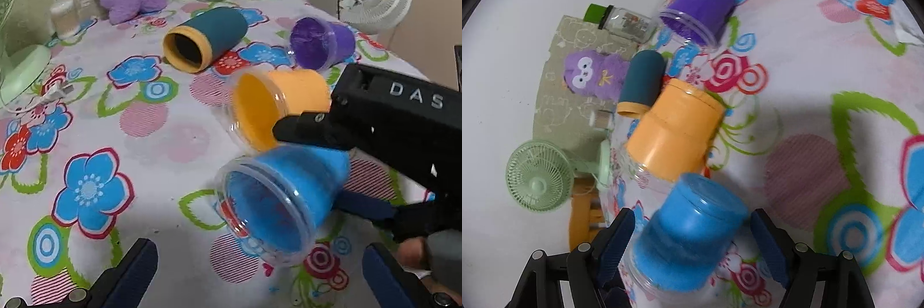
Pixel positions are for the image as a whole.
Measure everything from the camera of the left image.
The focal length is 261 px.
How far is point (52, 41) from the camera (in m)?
0.361
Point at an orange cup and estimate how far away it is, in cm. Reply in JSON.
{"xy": [277, 106], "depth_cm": 19.1}
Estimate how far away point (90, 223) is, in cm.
18.3
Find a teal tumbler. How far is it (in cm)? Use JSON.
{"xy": [205, 40], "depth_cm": 26.1}
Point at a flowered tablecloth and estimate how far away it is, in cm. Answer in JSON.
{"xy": [154, 148], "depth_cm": 23.1}
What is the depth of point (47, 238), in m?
0.168
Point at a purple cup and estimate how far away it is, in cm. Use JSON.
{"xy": [319, 42], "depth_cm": 28.6}
